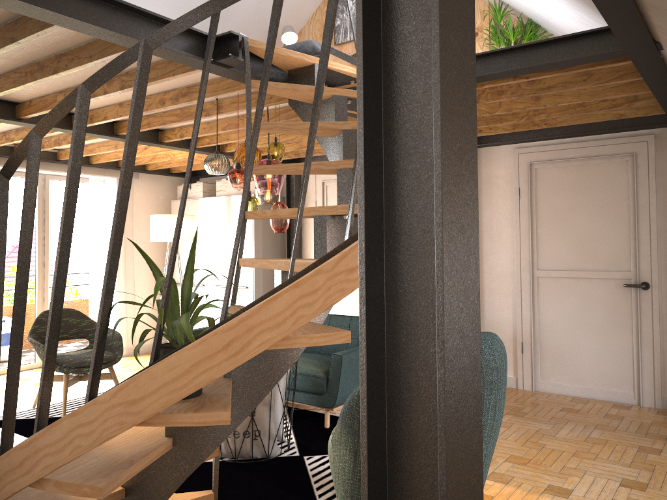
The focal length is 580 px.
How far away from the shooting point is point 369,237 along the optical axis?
0.87 m

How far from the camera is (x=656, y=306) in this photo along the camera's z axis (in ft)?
15.9

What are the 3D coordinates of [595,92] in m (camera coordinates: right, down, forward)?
(1.80, -0.92, 3.97)

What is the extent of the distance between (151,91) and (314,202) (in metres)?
3.14

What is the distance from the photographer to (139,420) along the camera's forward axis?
1.76 m

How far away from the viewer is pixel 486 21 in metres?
5.74

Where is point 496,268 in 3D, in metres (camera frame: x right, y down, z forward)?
(1.61, 0.42, 5.68)

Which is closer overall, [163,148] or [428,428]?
[428,428]

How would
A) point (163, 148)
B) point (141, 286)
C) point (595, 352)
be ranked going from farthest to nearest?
1. point (141, 286)
2. point (163, 148)
3. point (595, 352)

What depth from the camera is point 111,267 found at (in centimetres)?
185

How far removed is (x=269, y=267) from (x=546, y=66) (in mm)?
1920

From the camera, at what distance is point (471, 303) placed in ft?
2.83

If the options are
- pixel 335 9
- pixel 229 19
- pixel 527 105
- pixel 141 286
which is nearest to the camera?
pixel 335 9

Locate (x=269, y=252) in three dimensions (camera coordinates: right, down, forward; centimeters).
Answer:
(-78, 33, 701)

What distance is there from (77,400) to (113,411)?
3997 millimetres

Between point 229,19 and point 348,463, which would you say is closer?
point 348,463

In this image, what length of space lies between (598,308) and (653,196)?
108cm

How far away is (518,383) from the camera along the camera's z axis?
18.0ft

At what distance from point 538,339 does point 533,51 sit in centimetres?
311

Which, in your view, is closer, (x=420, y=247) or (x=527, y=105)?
(x=420, y=247)

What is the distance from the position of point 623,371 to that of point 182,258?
17.1 ft

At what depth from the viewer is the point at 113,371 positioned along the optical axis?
5.06 m

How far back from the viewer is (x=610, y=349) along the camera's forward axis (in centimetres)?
506
